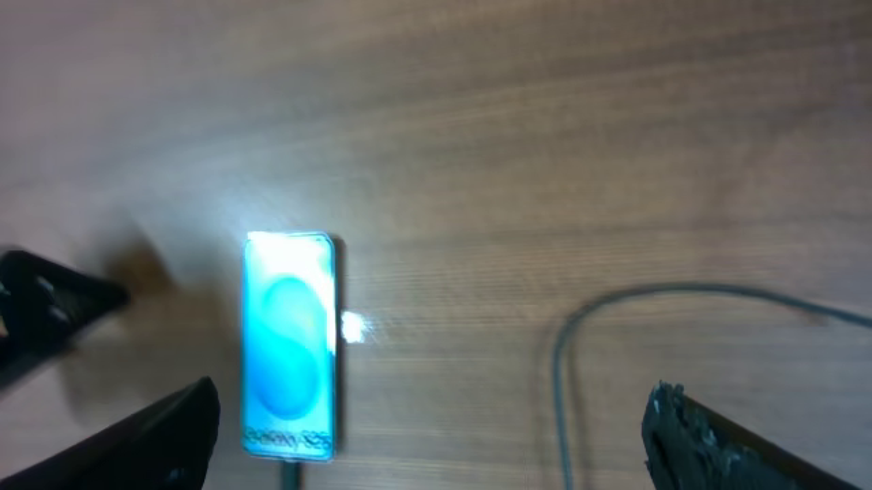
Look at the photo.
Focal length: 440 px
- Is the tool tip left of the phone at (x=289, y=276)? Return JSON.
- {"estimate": false}
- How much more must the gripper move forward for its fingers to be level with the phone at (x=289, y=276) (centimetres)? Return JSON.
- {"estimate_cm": 19.3}
